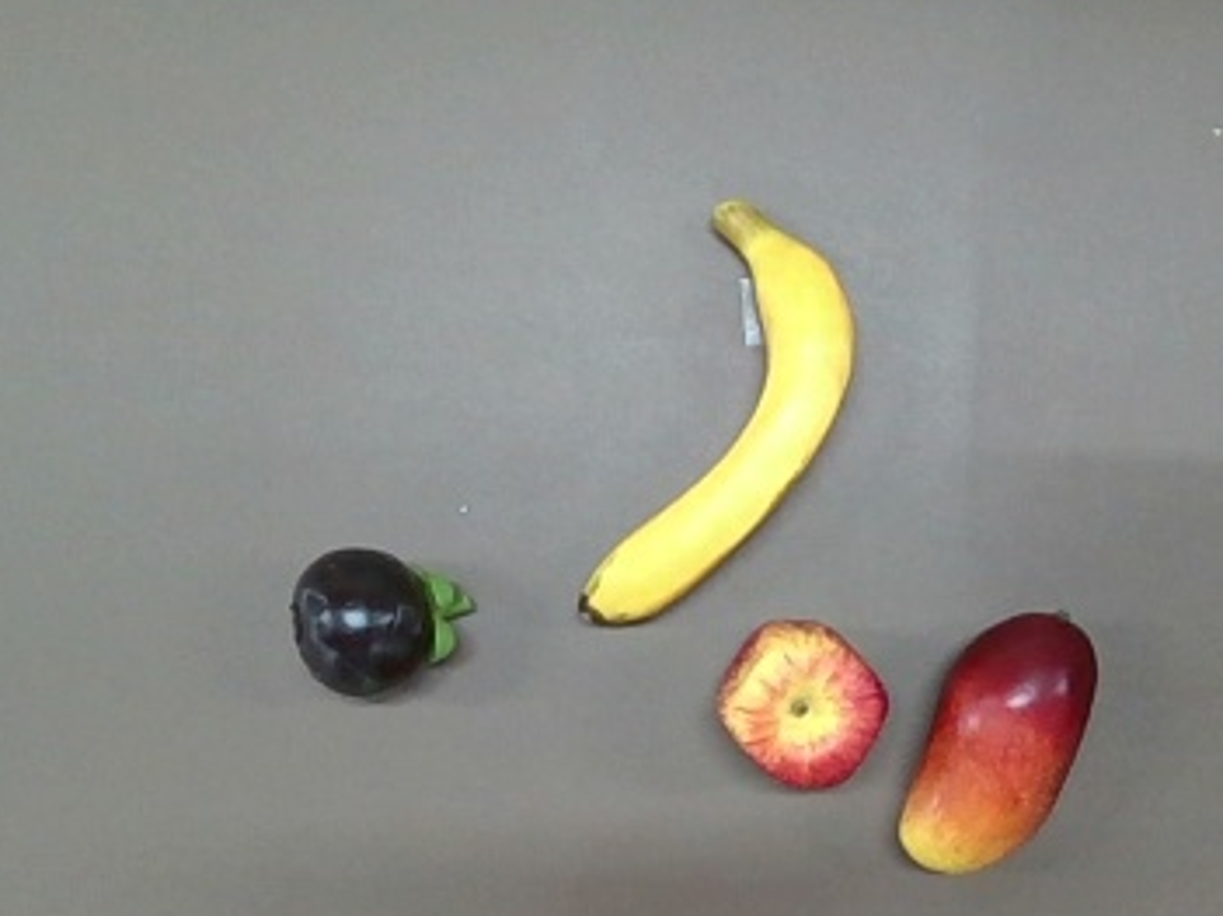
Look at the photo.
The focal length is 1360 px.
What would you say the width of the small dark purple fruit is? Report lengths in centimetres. 6.7
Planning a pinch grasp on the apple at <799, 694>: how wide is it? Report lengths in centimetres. 6.7
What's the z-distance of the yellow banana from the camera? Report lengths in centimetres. 57.2
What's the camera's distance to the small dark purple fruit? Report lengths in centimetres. 55.7
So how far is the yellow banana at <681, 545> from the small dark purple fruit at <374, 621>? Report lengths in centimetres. 13.1
